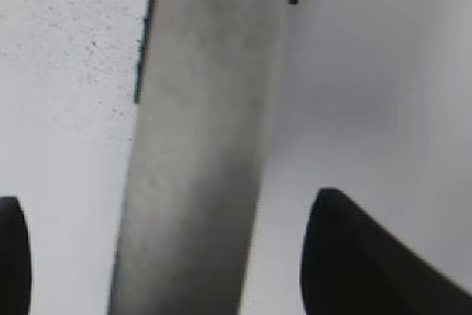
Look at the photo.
The left/right gap between the gripper fingers and the flat blade at (204,126) measures 0.4 cm right.
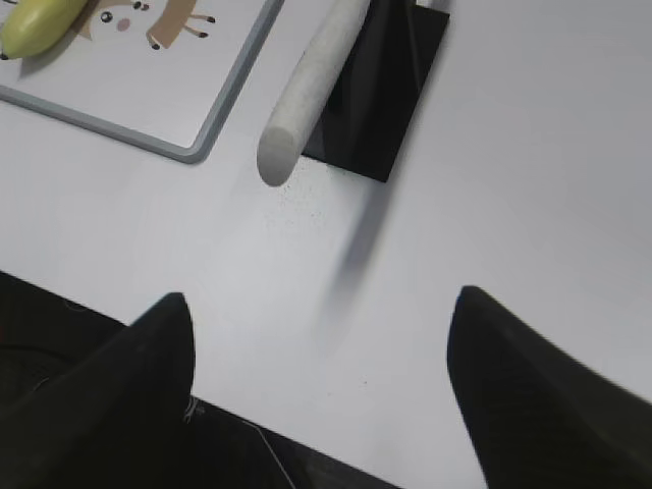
The left/right gap between the gripper fingers and the knife handle at (306,93) measures 0.5 cm left.
